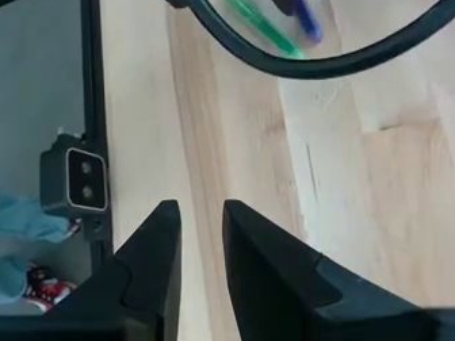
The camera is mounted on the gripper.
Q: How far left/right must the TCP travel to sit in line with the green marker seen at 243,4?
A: Estimate: 1.8 inches to the right.
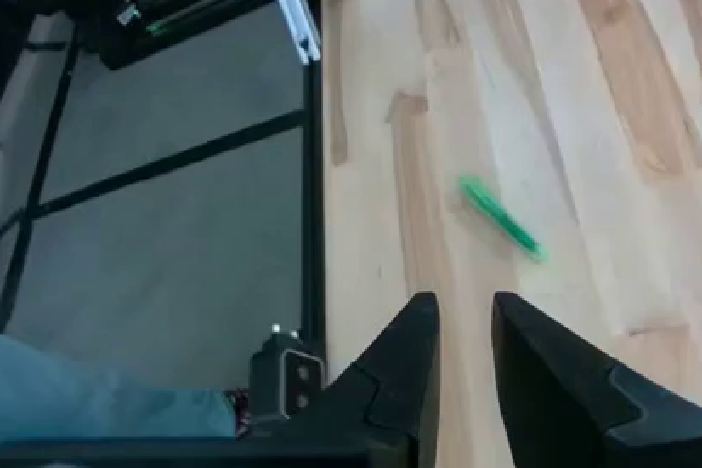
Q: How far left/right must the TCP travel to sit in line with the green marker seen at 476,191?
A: Estimate: 1.1 inches to the right.
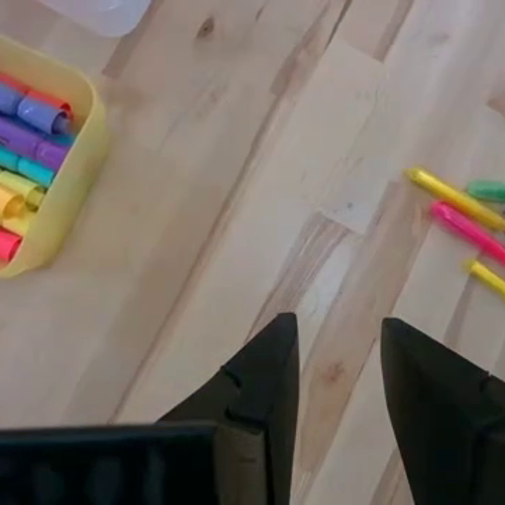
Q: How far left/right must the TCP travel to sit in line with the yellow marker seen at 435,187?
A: Estimate: 3.4 inches to the right.
